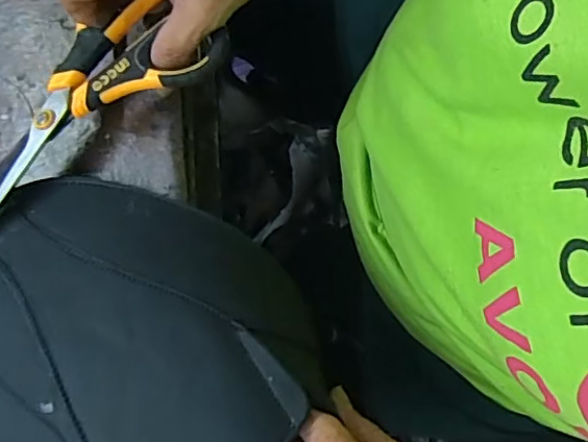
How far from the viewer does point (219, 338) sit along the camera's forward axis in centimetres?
30.6

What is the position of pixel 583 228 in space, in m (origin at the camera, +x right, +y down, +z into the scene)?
(0.100, 0.003, 0.195)

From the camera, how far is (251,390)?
0.970ft

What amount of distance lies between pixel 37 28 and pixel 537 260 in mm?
329

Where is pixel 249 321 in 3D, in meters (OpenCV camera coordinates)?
(-0.021, 0.050, 0.312)

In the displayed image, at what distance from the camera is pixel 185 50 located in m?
0.320

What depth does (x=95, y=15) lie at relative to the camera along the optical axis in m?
0.327

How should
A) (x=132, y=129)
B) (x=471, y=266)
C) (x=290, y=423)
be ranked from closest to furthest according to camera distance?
(x=471, y=266) < (x=290, y=423) < (x=132, y=129)

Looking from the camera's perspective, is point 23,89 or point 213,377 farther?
point 23,89

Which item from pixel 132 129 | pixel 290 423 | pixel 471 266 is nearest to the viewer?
pixel 471 266

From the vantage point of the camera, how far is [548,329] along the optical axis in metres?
0.215

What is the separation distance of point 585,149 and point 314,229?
35.05 inches

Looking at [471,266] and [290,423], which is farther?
[290,423]

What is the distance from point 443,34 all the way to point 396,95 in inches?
2.40

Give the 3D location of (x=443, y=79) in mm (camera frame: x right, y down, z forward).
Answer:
(70, -66, 264)

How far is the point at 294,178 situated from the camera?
111.5cm

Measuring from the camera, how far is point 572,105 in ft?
0.645

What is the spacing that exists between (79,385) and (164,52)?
0.566 feet

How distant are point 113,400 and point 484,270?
181 millimetres

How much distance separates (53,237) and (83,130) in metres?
0.072

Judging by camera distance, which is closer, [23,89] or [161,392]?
[161,392]

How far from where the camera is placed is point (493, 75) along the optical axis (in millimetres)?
219

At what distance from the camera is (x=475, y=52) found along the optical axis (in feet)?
0.748
